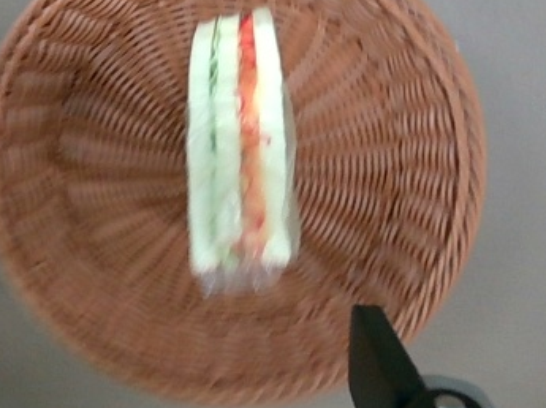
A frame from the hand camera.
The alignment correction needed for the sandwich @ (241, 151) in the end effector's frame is 1 inch to the right and 0 inches up.
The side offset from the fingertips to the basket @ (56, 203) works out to 4 inches to the left.
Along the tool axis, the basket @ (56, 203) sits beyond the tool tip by 9 inches.
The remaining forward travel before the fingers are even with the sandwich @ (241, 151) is 6 inches.
